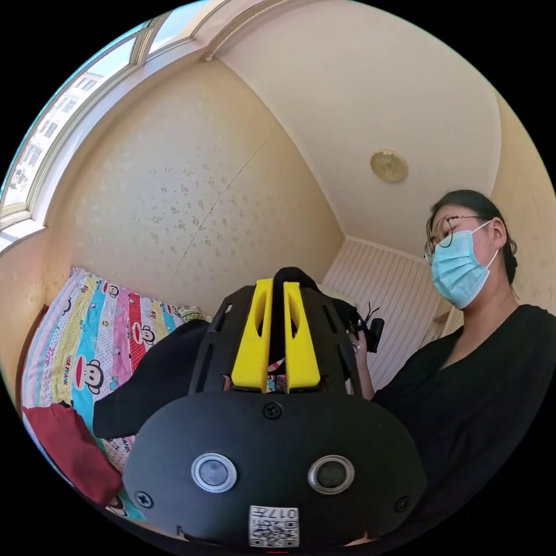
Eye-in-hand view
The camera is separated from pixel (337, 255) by 3.2 meters.
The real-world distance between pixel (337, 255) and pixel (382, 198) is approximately 1.5 meters.
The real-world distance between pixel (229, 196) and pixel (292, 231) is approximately 1.0 meters.
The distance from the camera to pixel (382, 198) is 1.8 meters.
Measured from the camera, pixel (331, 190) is 2.2 meters away.
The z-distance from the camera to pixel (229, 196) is 1.5 meters.
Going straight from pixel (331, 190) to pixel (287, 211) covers 0.9 meters.
